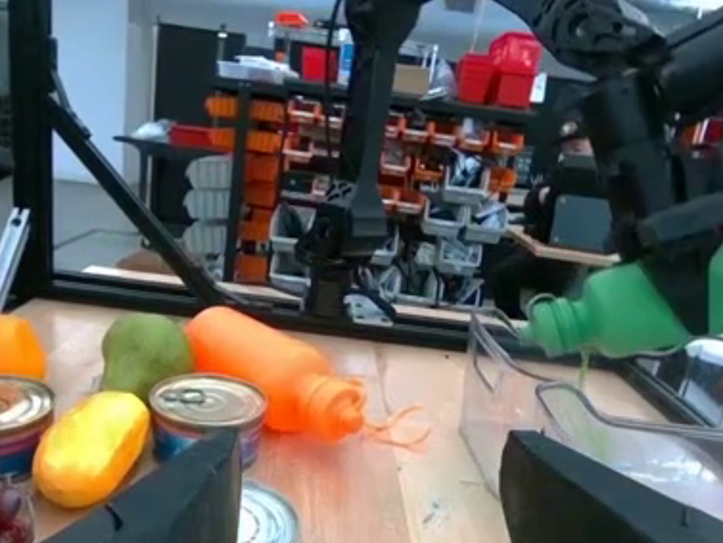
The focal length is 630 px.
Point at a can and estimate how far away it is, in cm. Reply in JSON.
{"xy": [200, 403], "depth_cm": 44.3}
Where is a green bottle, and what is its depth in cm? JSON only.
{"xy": [618, 323], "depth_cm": 42.2}
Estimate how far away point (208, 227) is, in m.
2.94
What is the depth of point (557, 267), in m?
2.61
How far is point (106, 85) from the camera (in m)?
4.76
